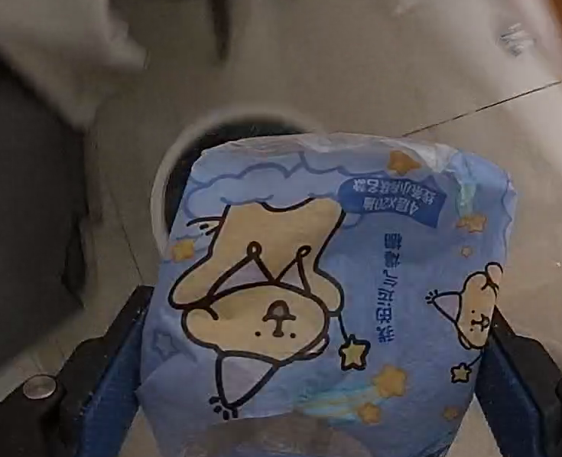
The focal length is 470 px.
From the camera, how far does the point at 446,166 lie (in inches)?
3.86

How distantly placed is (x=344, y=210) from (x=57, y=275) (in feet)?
2.155

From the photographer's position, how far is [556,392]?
0.239 ft

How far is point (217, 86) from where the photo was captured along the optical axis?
78.2 cm

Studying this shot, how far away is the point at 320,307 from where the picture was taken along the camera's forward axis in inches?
3.78

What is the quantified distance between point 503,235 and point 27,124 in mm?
601

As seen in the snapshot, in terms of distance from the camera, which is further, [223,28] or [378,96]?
[378,96]

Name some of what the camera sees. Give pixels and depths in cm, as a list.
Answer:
- blue tissue wrapper (320, 304): 9.6 cm

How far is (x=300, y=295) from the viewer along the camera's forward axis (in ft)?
0.317

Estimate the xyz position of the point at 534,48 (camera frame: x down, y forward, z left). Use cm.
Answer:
(-36.6, 83.4, -53.7)

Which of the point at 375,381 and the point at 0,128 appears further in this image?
the point at 0,128

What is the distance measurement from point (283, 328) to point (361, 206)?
0.030 meters

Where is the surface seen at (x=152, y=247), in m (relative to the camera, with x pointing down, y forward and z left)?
(0.037, 0.798, 0.223)

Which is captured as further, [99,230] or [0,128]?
[99,230]

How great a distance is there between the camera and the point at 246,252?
0.100m

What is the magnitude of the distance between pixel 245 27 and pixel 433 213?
769 millimetres

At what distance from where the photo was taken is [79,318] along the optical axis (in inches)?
31.29

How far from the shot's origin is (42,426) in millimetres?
68
